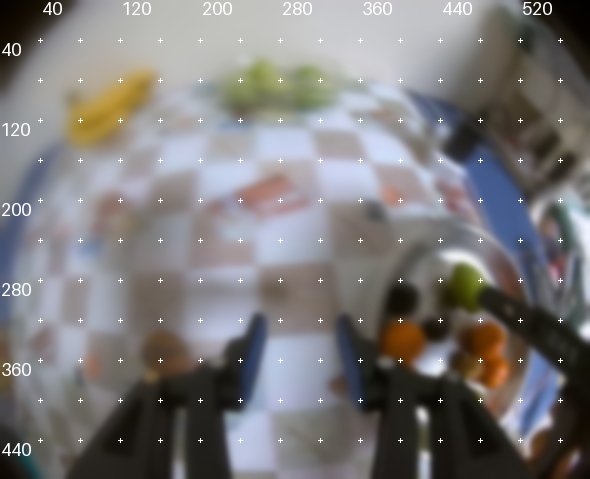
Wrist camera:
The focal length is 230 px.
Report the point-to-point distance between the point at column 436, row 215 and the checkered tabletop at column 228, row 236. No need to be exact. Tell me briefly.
Somewhere around 23 cm.
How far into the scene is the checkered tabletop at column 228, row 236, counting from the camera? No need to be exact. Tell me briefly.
20 cm or so.
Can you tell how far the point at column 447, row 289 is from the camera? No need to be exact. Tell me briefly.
Maybe 19 cm.
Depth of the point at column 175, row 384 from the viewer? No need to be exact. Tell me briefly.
It's 7 cm away.
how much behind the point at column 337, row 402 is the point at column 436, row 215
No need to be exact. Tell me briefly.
Roughly 7 cm.
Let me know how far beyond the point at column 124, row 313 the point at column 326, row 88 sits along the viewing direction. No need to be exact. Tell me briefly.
Roughly 7 cm farther from the camera.
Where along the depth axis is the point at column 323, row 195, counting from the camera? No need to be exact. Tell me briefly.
22 cm or so.
